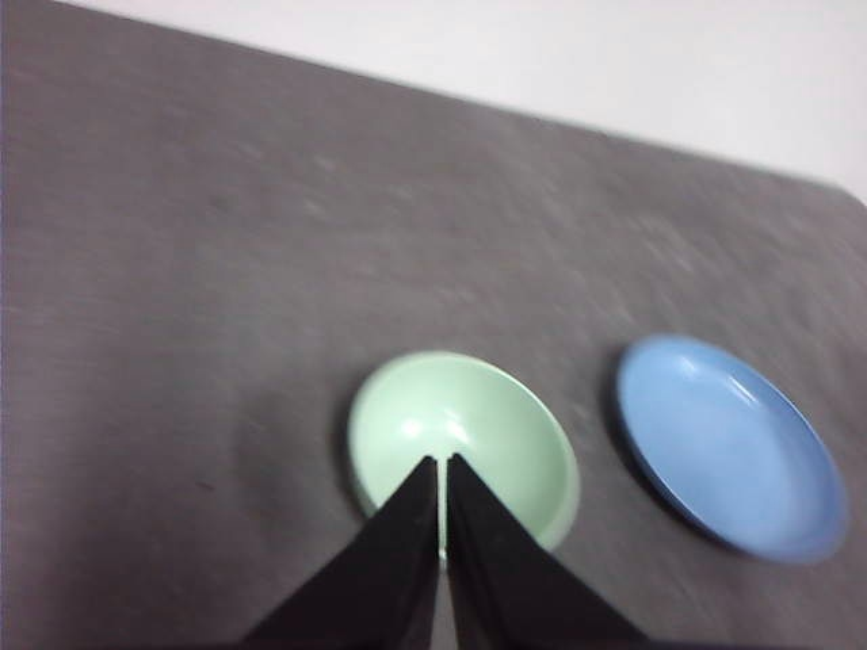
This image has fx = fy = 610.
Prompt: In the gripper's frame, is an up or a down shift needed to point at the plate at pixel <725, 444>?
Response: down

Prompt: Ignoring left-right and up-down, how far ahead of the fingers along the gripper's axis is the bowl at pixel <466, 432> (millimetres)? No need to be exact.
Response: about 248 mm

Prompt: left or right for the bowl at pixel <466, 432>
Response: right

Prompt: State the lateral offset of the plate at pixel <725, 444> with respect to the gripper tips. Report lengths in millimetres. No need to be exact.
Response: 229 mm right

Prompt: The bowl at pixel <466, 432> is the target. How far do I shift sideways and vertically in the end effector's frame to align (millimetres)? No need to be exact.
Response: 14 mm right, 136 mm down

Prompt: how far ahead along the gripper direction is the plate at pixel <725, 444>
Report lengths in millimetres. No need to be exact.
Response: about 333 mm

